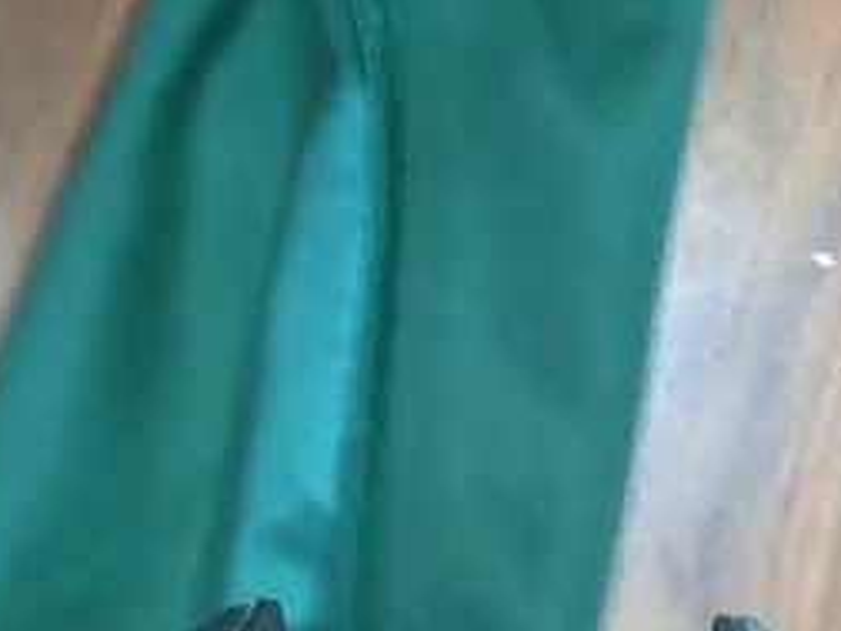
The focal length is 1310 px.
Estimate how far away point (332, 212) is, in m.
0.207
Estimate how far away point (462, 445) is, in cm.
21.1
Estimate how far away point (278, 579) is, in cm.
20.4
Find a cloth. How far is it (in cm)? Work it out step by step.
Pixel: (318, 362)
Endpoints: (7, 325), (618, 517)
Size in the image = √((618 - 7)² + (517 - 325)²) = 640 px
Real size ≈ 10.1 cm
Depth = focal length · real size / size in the image = 1310 · 10.1 / 640 = 20.7 cm
